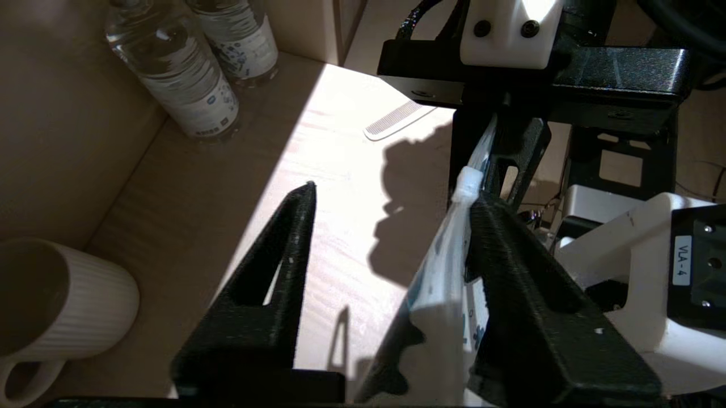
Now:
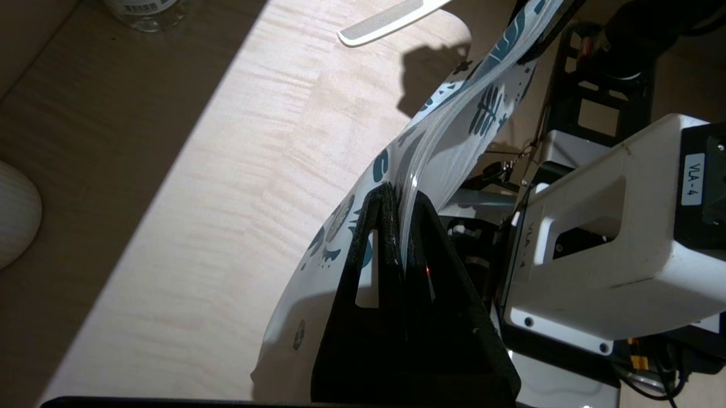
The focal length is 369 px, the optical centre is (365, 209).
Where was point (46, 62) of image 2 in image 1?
[139, 176]
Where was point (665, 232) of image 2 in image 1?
[660, 308]
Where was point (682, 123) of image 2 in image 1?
[672, 204]
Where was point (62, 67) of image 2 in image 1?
[150, 180]
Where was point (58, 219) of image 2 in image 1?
[150, 304]
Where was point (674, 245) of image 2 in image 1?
[667, 322]
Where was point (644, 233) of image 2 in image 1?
[645, 307]
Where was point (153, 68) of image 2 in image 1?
[217, 174]
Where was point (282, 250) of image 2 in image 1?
[323, 325]
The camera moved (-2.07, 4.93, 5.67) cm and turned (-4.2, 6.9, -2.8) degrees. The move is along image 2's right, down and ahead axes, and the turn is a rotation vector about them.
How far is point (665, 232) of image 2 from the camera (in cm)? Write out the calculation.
In image 1: (660, 308)
Lens distortion: small
Without the rotation = (660, 308) rotated by (4.2, -6.9, 2.8) degrees = (585, 285)
Shift in x = 585 - 665 = -80 px
Pixels from centre = 585 - 365 = 220 px
Depth = (focal length * move right - pixels from centre * move ahead) / shift = (369 * (-2.07) - 220 * 5.67) / (-80) = (-763.83 - 1247.4) / (-80) = -2011.23 / (-80) = 25.1 cm
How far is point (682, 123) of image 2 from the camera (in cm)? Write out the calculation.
In image 1: (672, 204)
Lens distortion: small
Without the rotation = (672, 204) rotated by (4.2, -6.9, 2.8) degrees = (604, 191)
Shift in x = 604 - 682 = -78 px
Pixels from centre = 604 - 365 = 239 px
Depth = (focal length * move right - pixels from centre * move ahead) / shift = (369 * (-2.07) - 239 * 5.67) / (-78) = (-763.83 - 1355.13) / (-78) = -2118.96 / (-78) = 27.2 cm
